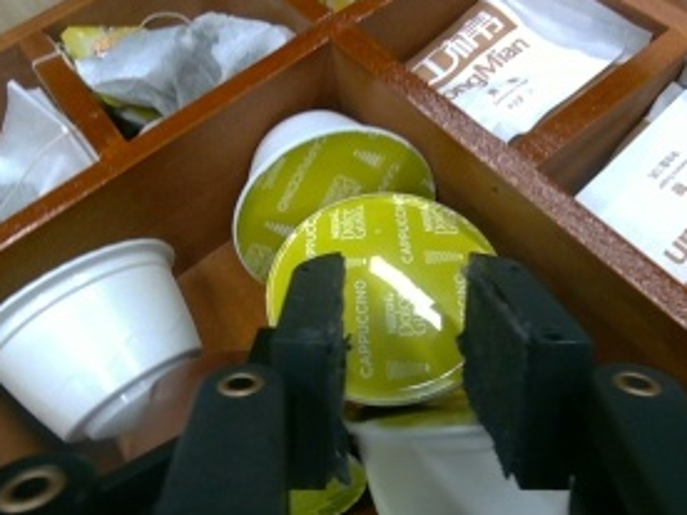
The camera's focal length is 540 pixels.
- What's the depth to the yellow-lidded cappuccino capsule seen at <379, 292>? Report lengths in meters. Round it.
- 0.11 m
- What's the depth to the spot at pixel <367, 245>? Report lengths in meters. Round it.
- 0.12 m
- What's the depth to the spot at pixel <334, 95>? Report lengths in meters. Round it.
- 0.15 m
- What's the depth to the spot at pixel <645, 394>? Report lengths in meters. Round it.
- 0.06 m
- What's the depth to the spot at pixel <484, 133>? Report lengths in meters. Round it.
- 0.12 m
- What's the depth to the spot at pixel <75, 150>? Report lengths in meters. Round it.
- 0.14 m
